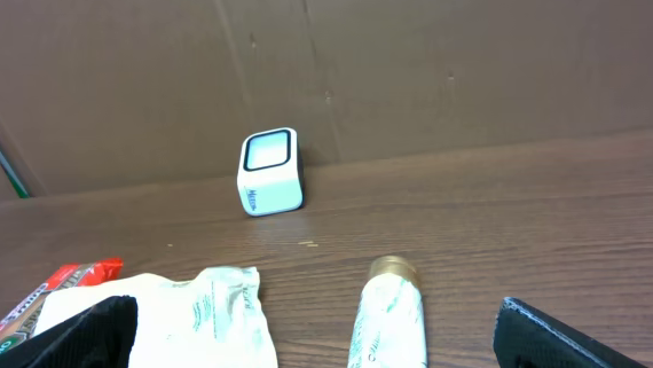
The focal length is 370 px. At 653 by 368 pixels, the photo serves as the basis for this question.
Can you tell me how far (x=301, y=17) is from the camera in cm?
56.5

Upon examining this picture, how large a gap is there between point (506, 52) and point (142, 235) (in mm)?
605

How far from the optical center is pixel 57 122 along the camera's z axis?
795 mm

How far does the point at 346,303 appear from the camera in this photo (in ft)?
1.167

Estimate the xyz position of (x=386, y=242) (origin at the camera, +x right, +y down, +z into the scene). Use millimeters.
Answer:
(68, 67, 428)

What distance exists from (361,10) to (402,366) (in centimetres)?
47.6

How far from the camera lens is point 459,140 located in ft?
1.971

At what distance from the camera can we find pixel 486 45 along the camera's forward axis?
1.729ft

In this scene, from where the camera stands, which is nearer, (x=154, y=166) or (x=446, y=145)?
(x=446, y=145)

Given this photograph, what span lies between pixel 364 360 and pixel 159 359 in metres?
0.180

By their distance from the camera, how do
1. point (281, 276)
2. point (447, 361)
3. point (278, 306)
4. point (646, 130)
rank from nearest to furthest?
point (447, 361) < point (278, 306) < point (281, 276) < point (646, 130)

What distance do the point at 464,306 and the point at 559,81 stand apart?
38.5 centimetres

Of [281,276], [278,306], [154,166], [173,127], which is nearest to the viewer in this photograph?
[278,306]

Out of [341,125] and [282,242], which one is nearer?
[282,242]

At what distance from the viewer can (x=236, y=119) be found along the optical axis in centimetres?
67.6

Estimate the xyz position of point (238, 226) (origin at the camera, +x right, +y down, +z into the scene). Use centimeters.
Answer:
(-12.7, 6.1, 53.3)

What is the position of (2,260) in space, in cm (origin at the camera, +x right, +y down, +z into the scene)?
(-54.3, 12.9, 59.9)

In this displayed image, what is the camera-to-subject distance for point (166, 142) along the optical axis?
29.22 inches

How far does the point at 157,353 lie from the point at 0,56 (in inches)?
31.92

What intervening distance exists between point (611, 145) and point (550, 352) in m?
0.566

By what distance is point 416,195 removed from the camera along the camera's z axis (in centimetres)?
50.5

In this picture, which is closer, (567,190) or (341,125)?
(567,190)

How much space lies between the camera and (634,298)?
0.298 meters
